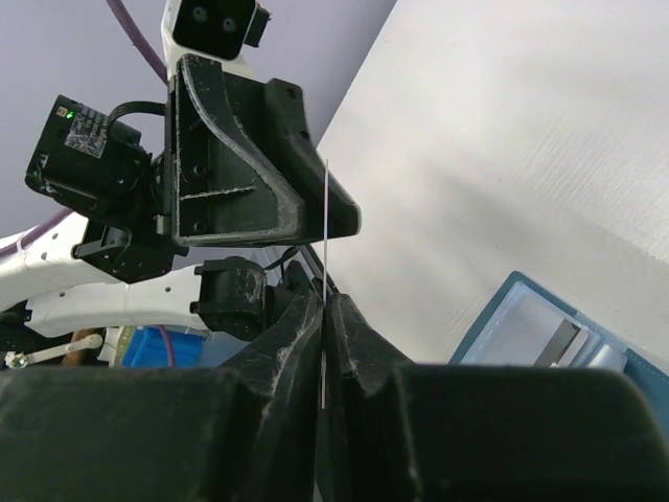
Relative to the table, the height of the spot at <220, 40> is 247 mm.
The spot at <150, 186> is 250 mm above the table.
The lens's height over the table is 291 mm.
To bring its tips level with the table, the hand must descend 206 mm.
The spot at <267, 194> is 227 mm above the table.
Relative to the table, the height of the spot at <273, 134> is 213 mm.
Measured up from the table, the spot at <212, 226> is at 232 mm.
